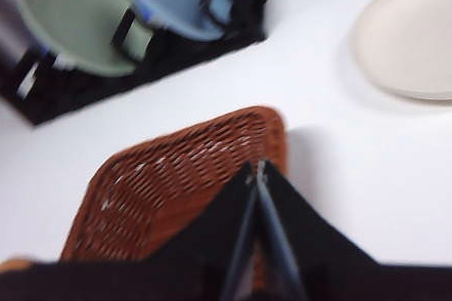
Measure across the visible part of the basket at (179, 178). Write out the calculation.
True size ≈ 20.8 cm
Edges: (64, 244), (280, 115)
Size in the image = √((280 − 64)² + (244 − 115)²) = 252 px
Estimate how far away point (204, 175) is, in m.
0.430
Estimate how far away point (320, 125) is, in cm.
44.1
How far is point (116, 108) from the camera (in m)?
0.654
